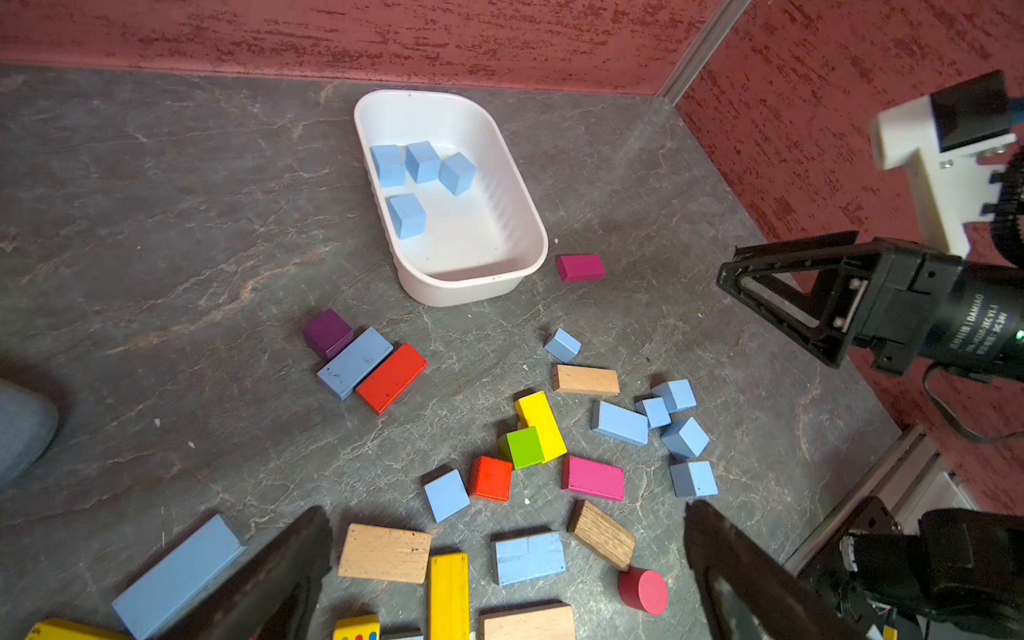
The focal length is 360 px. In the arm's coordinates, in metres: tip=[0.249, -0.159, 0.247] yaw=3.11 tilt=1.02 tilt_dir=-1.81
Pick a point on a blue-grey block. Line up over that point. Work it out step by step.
Blue-grey block: pixel (528, 558)
Where the gripper would land: (416, 531)
Gap right in the picture ~ 0.096 m
Gap up in the picture ~ -0.018 m
Picture right, in the arm's axes = (cos(yaw), sin(yaw)) = (cos(3.11), sin(3.11)) = (-1.000, 0.032)
Picture up, in the arm's axes = (-sin(yaw), cos(yaw)) = (-0.032, -1.000)
Move = gap right * picture right + gap up * picture up = 0.096 * (-1.000, 0.032) + (-0.018) * (-0.032, -1.000) = (-0.095, 0.021) m
Goal = tip + move = (0.249, -0.159) + (-0.095, 0.021) = (0.154, -0.138) m
Distance to move = sqrt((-0.095)**2 + 0.021**2) = 0.097 m
Lined up already (within 0.02 m)? 0.097 >= 0.02, so no
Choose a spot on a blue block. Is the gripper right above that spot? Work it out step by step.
Blue block: pixel (364, 354)
Where the gripper would land: (416, 531)
Gap right in the picture ~ -0.061 m
Gap up in the picture ~ 0.130 m
Picture right, in the arm's axes = (cos(yaw), sin(yaw)) = (cos(3.11), sin(3.11)) = (-1.000, 0.032)
Picture up, in the arm's axes = (-sin(yaw), cos(yaw)) = (-0.032, -1.000)
Move = gap right * picture right + gap up * picture up = -0.061 * (-1.000, 0.032) + 0.130 * (-0.032, -1.000) = (0.057, -0.132) m
Goal = tip + move = (0.249, -0.159) + (0.057, -0.132) = (0.306, -0.291) m
Distance to move = sqrt(0.057**2 + (-0.132)**2) = 0.144 m
Lined up (within 0.02 m)? 0.144 >= 0.02, so no
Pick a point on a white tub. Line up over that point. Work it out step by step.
White tub: pixel (481, 245)
Where the gripper would land: (416, 531)
Gap right in the picture ~ 0.045 m
Gap up in the picture ~ 0.284 m
Picture right, in the arm's axes = (cos(yaw), sin(yaw)) = (cos(3.11), sin(3.11)) = (-1.000, 0.032)
Picture up, in the arm's axes = (-sin(yaw), cos(yaw)) = (-0.032, -1.000)
Move = gap right * picture right + gap up * picture up = 0.045 * (-1.000, 0.032) + 0.284 * (-0.032, -1.000) = (-0.054, -0.283) m
Goal = tip + move = (0.249, -0.159) + (-0.054, -0.283) = (0.195, -0.442) m
Distance to move = sqrt((-0.054)**2 + (-0.283)**2) = 0.288 m
Lined up already (within 0.02 m)? 0.288 >= 0.02, so no
